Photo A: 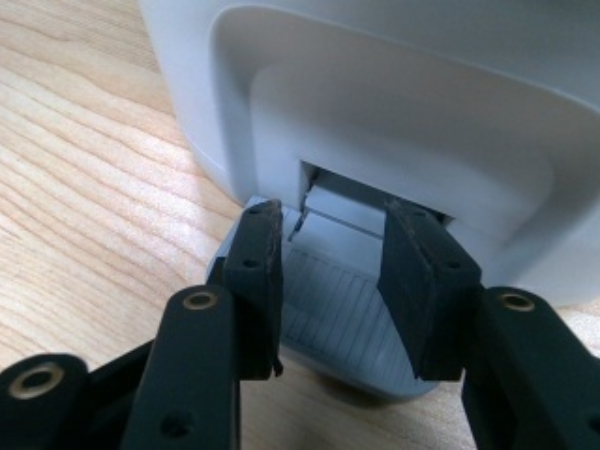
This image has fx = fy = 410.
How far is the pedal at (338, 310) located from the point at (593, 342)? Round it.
About 0.08m.
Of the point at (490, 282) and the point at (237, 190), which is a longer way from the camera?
The point at (237, 190).
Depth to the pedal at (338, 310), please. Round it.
About 0.10m.
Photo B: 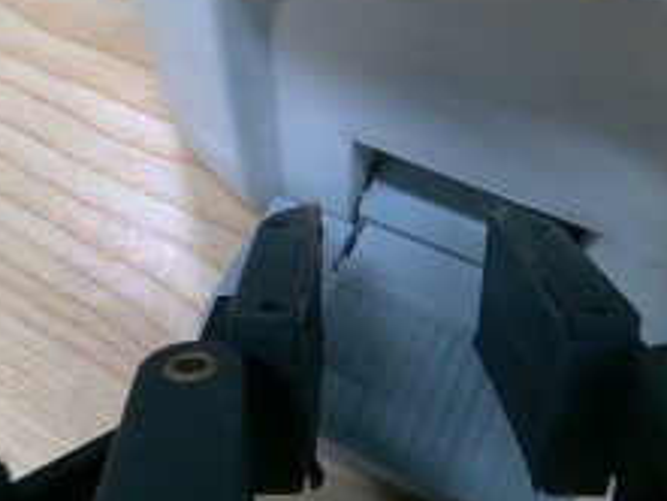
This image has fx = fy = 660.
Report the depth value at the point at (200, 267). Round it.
About 0.13m.
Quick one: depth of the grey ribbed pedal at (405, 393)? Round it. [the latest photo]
About 0.10m.
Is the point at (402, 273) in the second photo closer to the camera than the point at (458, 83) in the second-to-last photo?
No.
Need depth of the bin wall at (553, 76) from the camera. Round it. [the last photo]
About 0.07m.
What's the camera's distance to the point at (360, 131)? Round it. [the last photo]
About 0.10m.
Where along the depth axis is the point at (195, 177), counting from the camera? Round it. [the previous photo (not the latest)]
About 0.14m.
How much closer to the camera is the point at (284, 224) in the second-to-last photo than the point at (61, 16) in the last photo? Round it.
0.06m.
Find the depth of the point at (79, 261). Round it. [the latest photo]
About 0.13m.
